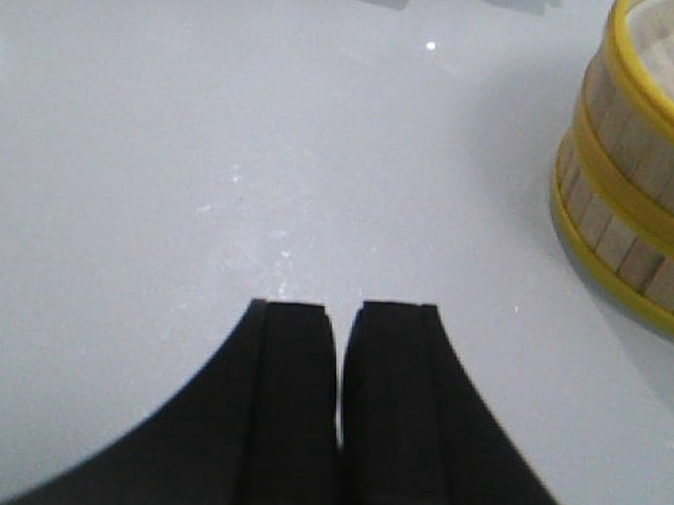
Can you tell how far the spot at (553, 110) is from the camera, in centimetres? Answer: 51.3
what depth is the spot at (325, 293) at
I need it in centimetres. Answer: 41.1
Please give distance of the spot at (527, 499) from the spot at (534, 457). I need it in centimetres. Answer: 29.9
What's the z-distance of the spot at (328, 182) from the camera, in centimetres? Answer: 46.5
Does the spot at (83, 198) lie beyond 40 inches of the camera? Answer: No
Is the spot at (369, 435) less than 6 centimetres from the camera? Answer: No
